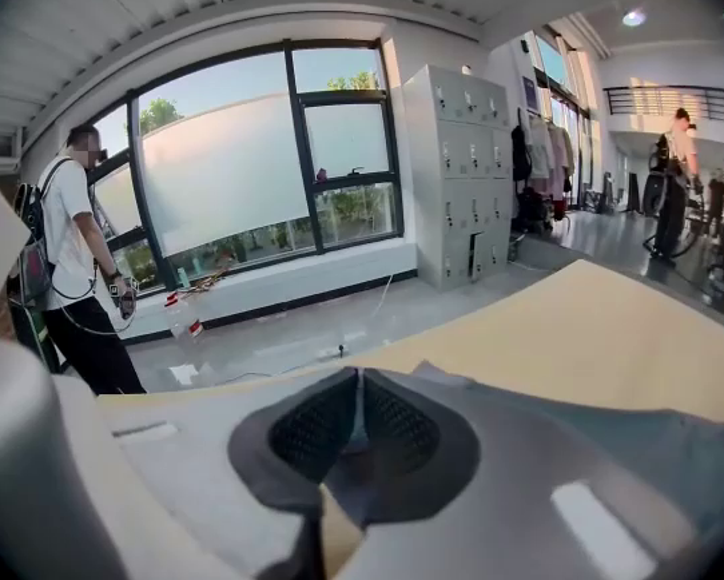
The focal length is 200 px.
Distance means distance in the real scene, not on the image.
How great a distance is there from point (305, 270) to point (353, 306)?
0.540 meters

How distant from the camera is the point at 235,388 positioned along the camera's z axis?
0.201m

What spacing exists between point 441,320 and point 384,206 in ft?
4.406

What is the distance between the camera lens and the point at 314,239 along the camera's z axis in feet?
6.193

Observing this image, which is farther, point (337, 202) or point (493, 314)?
point (337, 202)

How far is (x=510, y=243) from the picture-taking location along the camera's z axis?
1967 millimetres

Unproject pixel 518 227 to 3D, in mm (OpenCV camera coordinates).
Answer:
(2000, -751, 2087)

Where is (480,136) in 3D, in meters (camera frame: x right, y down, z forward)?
(0.967, -1.216, 1.212)

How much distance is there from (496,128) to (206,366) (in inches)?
119.04

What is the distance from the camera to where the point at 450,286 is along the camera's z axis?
1726 millimetres

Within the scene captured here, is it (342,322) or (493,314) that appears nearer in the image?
(493,314)

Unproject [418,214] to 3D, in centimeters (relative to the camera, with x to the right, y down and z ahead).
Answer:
(52.4, -68.8, 172.1)

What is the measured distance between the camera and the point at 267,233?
1794mm

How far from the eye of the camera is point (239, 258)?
5.967ft

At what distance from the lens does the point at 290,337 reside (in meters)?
1.484

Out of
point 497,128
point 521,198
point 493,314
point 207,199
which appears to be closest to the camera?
point 493,314

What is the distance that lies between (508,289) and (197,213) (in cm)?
298.4

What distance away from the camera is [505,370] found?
0.570ft

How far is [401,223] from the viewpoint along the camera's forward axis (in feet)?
6.824

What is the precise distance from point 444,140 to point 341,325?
5.227 ft

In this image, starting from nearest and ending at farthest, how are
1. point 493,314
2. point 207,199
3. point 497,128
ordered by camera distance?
point 493,314
point 497,128
point 207,199

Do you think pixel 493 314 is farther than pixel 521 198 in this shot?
No

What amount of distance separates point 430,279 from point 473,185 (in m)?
0.924
